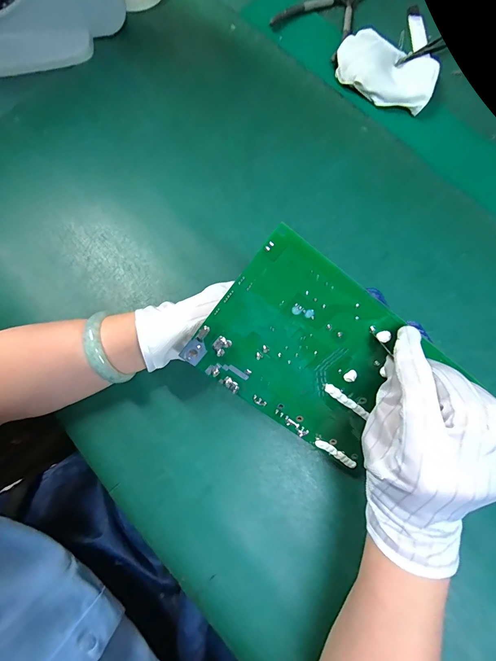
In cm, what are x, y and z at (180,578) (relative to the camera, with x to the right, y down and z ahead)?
(-6.2, 22.8, 30.0)

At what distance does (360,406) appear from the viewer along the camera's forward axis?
270 mm

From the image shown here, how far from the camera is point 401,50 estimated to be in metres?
0.429

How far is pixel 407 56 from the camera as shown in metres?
0.429

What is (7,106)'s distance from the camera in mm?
410

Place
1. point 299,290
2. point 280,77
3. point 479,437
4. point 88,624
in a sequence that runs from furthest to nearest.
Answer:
point 280,77, point 88,624, point 299,290, point 479,437

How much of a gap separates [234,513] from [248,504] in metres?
0.015

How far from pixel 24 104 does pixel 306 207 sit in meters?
0.378

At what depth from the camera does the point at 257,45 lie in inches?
17.52

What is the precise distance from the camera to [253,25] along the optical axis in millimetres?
456

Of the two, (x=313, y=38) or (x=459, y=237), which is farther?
(x=313, y=38)

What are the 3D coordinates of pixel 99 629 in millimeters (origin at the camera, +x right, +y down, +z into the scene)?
(-118, 239, 260)

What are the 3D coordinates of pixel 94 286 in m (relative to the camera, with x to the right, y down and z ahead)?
(-0.171, -0.049, 0.363)

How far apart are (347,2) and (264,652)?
77.3 cm

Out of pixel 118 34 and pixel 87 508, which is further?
pixel 118 34

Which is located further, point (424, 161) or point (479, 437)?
point (424, 161)

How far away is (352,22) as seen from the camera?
0.451 meters

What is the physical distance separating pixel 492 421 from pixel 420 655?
0.570 ft

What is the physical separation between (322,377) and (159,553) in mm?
228

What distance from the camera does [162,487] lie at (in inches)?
12.57

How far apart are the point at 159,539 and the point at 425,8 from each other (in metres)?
0.747

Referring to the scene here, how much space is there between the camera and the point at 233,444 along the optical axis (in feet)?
1.091

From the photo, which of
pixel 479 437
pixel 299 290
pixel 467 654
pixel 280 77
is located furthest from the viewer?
pixel 280 77
